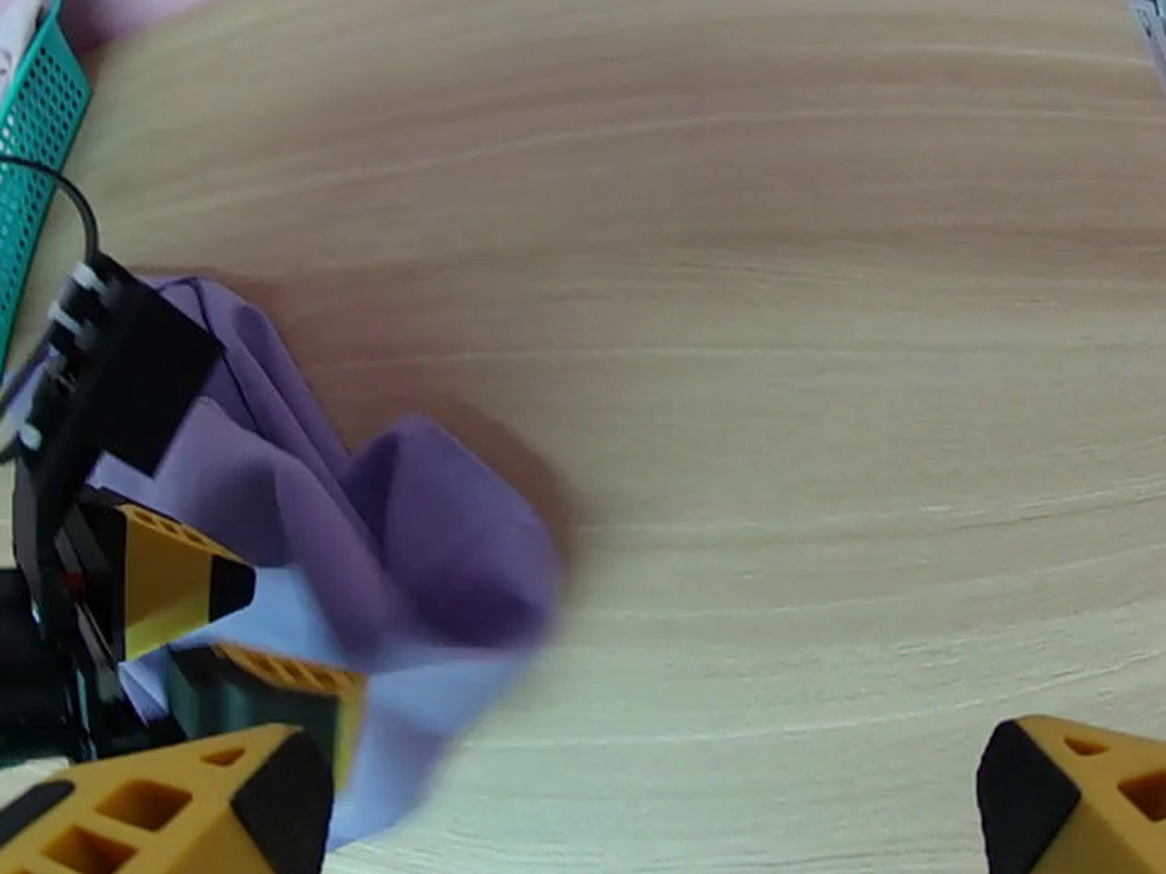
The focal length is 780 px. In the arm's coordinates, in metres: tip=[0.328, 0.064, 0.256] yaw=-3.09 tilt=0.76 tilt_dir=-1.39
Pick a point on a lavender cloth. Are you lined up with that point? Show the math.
Lavender cloth: pixel (406, 570)
Going straight down, the gripper lands at: (721, 664)
Error right in the picture ≈ -0.137 m
Error up in the picture ≈ 0.040 m
Picture right, in the arm's axes = (cos(yaw), sin(yaw)) = (cos(-3.09), sin(-3.09)) = (-0.999, -0.052)
Picture up, in the arm's axes = (-sin(yaw), cos(yaw)) = (0.052, -0.999)
Move = error right × picture right + error up × picture up = -0.137 × (-0.999, -0.052) + 0.040 × (0.052, -0.999) = (0.139, -0.033) m
Goal = tip + move = (0.328, 0.064) + (0.139, -0.033) = (0.467, 0.031) m
Distance to move = √(0.139² + (-0.033)²) = 0.143 m
Lined up (within 0.02 m)? 0.143 ≥ 0.02, so no
